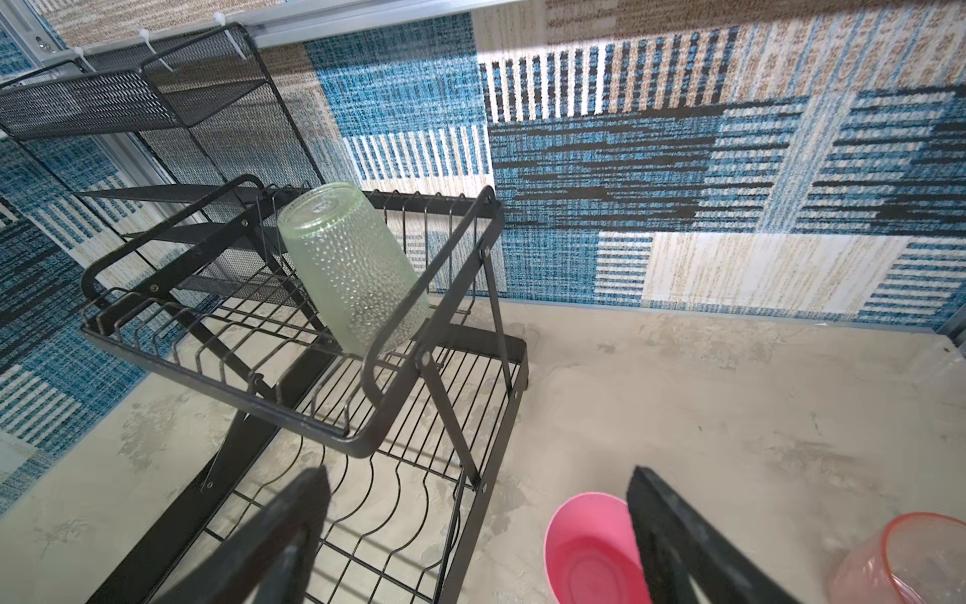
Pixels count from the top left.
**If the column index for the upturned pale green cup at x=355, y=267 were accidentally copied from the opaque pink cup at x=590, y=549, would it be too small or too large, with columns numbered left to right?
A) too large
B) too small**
A) too large

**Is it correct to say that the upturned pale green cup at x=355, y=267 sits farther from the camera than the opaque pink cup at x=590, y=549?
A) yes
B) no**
B) no

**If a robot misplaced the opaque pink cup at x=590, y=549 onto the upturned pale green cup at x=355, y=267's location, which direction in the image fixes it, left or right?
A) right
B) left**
A) right

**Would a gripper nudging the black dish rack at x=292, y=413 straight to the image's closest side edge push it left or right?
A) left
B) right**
A) left

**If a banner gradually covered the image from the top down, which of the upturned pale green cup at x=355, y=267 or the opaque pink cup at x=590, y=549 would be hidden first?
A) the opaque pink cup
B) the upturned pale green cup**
B) the upturned pale green cup

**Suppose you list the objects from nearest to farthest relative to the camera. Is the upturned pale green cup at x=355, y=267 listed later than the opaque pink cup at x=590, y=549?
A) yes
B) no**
B) no

